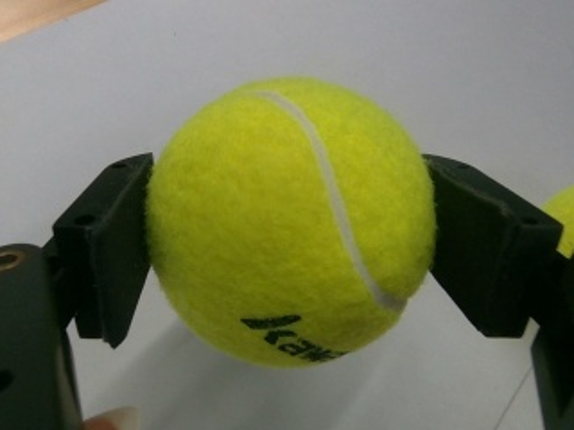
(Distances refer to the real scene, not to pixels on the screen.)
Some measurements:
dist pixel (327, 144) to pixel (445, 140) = 18 centimeters
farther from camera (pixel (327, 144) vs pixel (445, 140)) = Pixel (445, 140)
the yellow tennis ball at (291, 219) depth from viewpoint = 6 centimeters
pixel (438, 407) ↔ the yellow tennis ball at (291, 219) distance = 13 centimeters
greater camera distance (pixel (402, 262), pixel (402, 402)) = Pixel (402, 402)
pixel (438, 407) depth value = 15 centimeters
